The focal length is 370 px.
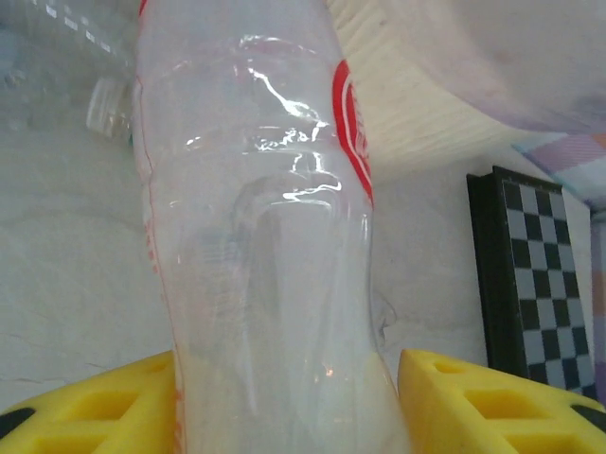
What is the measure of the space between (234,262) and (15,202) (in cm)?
26.8

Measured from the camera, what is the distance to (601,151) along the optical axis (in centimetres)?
61.3

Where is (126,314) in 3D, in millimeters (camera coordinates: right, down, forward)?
(-130, 65, 280)

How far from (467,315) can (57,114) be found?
0.488 m

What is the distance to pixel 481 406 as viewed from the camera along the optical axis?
0.230ft

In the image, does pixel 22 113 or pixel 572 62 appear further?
pixel 22 113

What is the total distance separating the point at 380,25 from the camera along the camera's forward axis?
23.0cm

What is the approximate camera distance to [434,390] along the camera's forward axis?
0.233 feet

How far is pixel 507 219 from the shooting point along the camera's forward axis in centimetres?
49.0

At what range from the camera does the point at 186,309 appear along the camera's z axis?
0.067m

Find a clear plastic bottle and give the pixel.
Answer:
(256, 236)

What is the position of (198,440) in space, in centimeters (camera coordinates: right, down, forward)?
(-1.7, 3.7, 6.5)

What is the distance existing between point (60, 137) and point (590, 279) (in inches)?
32.37

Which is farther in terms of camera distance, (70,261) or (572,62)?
(70,261)

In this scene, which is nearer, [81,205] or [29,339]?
[29,339]

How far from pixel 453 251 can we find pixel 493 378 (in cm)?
44.4

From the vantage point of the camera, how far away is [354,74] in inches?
10.89

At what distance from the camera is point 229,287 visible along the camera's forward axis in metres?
0.066
